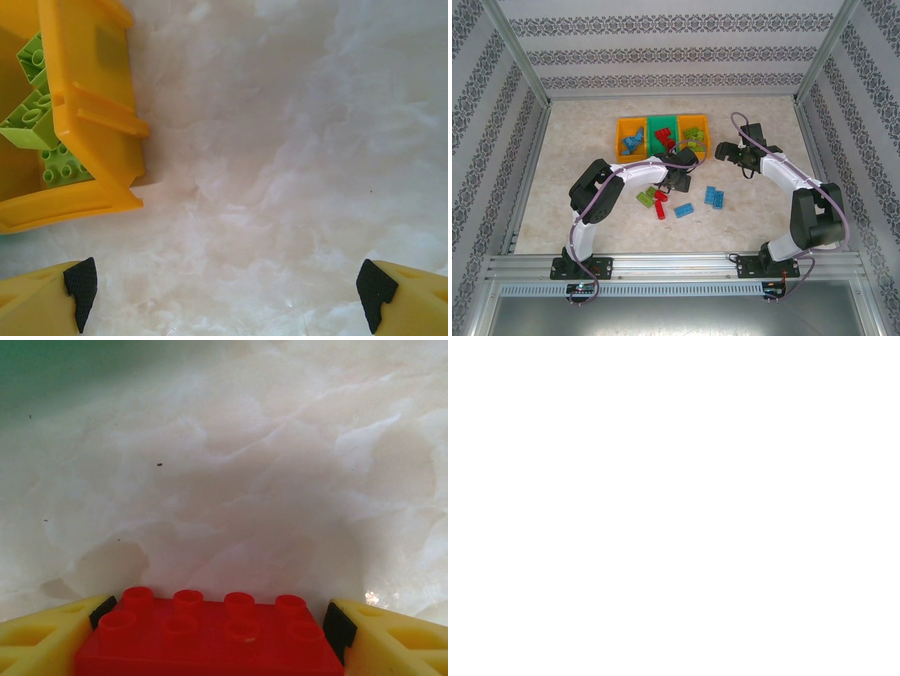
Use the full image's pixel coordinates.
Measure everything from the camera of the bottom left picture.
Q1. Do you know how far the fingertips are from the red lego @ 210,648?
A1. 2.8 centimetres

